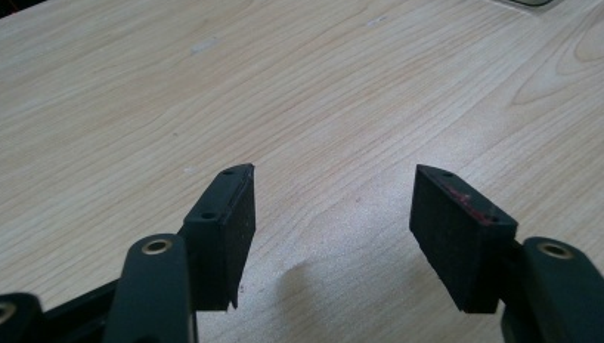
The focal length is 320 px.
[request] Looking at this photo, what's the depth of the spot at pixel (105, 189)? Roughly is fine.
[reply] I'd say 17 cm.
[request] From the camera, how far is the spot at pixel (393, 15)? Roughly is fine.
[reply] The depth is 22 cm.
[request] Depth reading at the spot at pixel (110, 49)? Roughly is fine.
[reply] The spot at pixel (110, 49) sits about 27 cm away.
